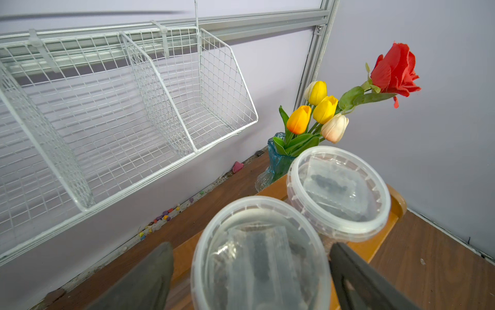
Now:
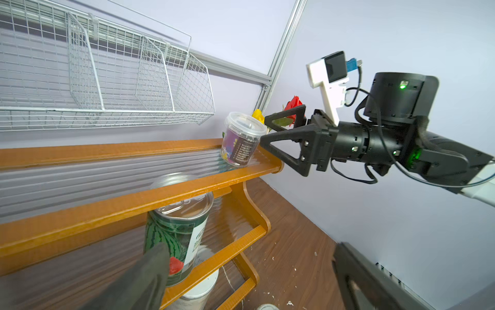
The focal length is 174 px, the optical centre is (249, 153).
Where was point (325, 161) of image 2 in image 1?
out of view
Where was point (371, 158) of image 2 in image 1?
moved
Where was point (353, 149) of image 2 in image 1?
out of view
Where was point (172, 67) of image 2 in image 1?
[183, 57]
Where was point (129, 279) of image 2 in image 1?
on the gripper
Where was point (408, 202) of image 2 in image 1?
out of view
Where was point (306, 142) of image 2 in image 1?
moved
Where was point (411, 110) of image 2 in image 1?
moved
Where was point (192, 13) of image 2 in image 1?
out of view
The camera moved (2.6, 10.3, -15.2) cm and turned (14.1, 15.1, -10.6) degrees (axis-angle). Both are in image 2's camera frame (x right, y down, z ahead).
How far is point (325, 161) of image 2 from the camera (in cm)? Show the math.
Match in image 1: out of view, so can't triangulate
Depth ~ 24.3 cm
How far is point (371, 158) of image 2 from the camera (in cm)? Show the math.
Match in image 1: it moved, so can't triangulate
Depth ~ 24.8 cm
